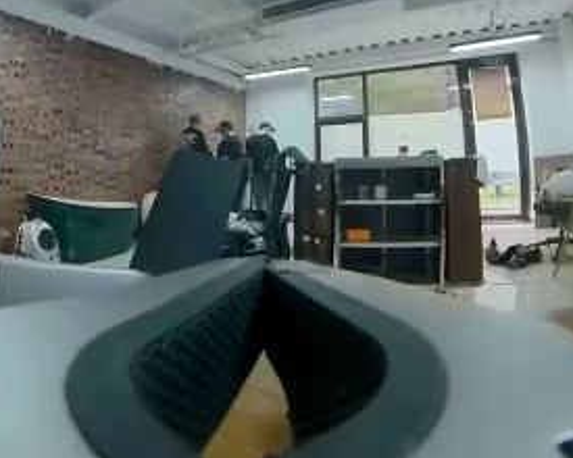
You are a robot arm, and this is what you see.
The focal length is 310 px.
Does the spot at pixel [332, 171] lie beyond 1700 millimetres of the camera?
Yes.
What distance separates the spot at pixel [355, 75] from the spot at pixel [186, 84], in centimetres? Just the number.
283.6
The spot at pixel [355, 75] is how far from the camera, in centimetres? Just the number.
480.7
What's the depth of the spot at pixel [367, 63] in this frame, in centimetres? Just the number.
448.4
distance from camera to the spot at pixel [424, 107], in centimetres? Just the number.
457.5
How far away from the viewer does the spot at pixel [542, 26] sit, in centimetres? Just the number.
309.3
